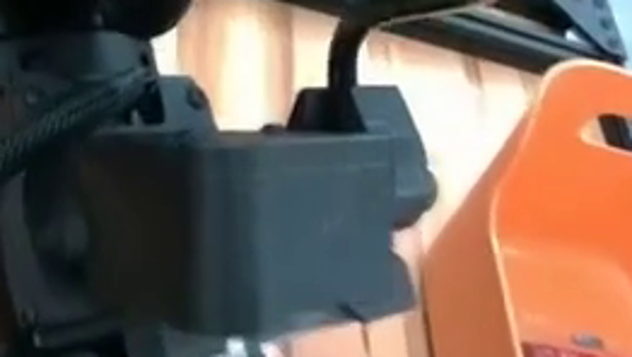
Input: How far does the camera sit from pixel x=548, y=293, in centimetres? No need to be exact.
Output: 42 centimetres
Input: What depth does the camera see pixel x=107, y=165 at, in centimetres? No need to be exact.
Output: 14 centimetres
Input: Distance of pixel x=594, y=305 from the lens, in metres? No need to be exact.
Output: 0.43 metres
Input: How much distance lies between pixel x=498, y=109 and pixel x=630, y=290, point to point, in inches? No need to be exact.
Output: 5 inches
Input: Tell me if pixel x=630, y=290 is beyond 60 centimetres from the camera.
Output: No
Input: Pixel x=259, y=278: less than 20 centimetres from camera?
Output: Yes
